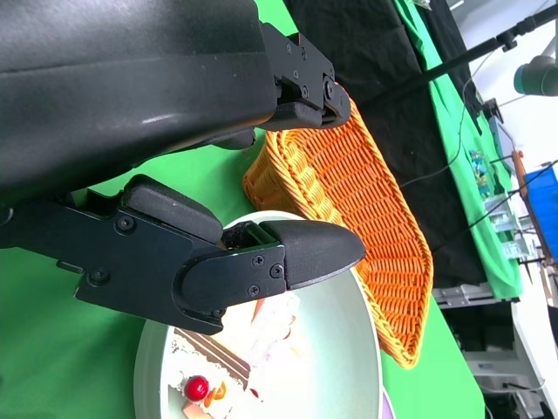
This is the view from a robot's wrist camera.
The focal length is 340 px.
At which pixel can you see the bowl, and how far away, in cm?

x=343, y=348, 31.4 centimetres

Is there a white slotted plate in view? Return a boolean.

false

